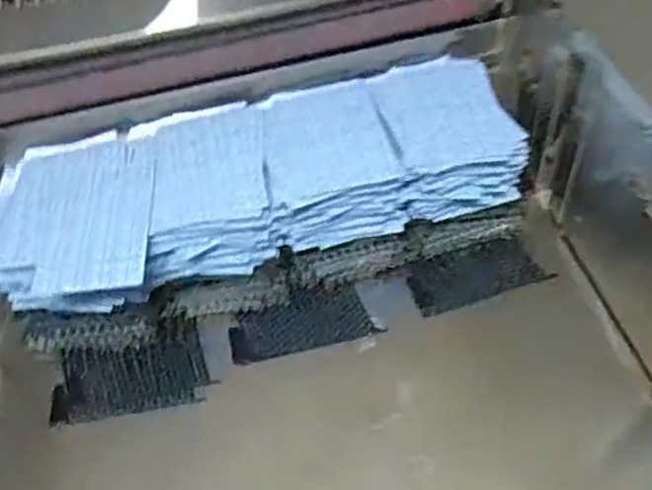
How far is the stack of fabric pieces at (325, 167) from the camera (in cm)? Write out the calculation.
Edge pixels: (332, 86), (332, 247)
Real size ≈ 19.0 cm
Apparent size = 247 − 86 = 161 px
Focal length ≈ 670 px
Depth = focal length × real size / apparent size = 670 × 19.0 / 161 = 79.1 cm
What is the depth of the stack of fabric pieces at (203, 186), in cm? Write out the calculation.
Edge pixels: (196, 117), (214, 276)
Real size ≈ 18.7 cm
Apparent size = √((214 − 196)² + (276 − 117)²) = 160 px
Depth = focal length × real size / apparent size = 670 × 18.7 / 160 = 78.3 cm
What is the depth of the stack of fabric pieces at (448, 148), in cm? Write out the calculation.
Edge pixels: (432, 61), (480, 209)
Real size ≈ 18.8 cm
Apparent size = √((480 − 432)² + (209 − 61)²) = 156 px
Depth = focal length × real size / apparent size = 670 × 18.8 / 156 = 80.7 cm
